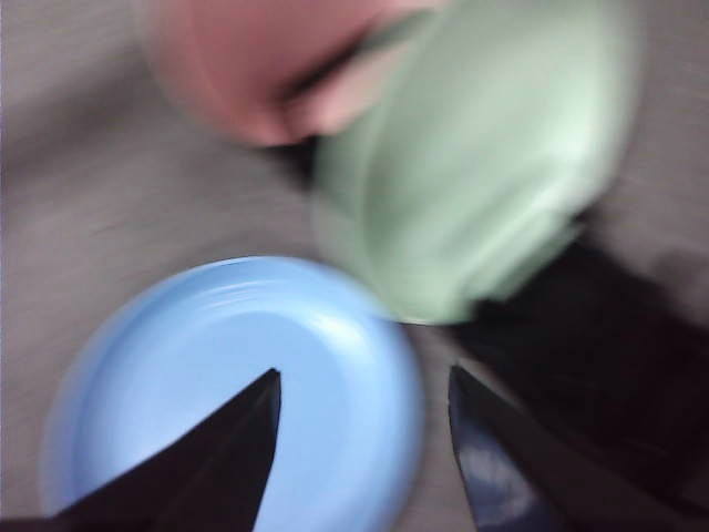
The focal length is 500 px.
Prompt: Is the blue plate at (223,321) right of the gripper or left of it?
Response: left

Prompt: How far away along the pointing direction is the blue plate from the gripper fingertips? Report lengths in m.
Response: ~0.19m

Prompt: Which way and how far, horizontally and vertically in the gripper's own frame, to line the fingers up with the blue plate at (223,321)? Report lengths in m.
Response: left: 0.09m; down: 0.08m

